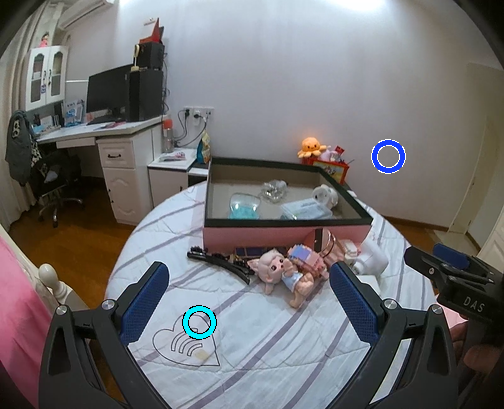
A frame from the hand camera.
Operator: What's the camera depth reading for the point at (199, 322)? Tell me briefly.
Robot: The camera is 17.5 centimetres from the point at (199, 322).
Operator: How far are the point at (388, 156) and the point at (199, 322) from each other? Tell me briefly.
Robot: That's roughly 190.4 centimetres.
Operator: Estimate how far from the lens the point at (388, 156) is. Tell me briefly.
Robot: That's 139.3 centimetres.
